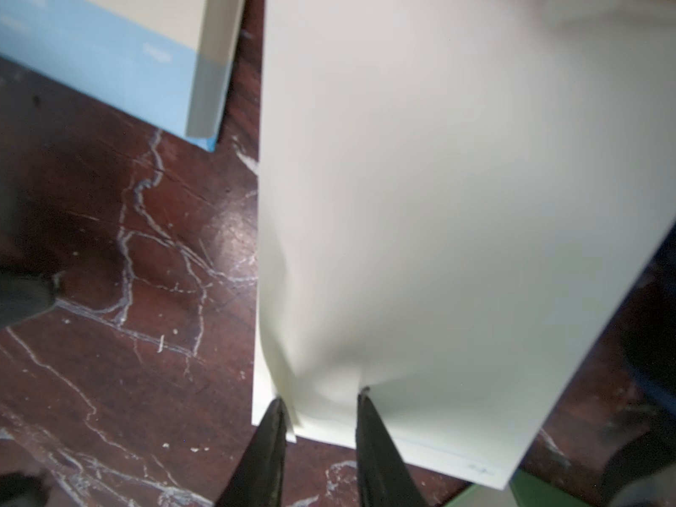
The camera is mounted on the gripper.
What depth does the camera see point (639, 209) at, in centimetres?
~7.7 centimetres
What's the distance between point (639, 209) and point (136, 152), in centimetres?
~13.8 centimetres
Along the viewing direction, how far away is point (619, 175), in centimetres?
~7.4 centimetres
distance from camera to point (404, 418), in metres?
~0.110 metres
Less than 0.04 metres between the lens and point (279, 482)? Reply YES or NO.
NO
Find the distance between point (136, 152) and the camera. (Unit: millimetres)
~82 millimetres
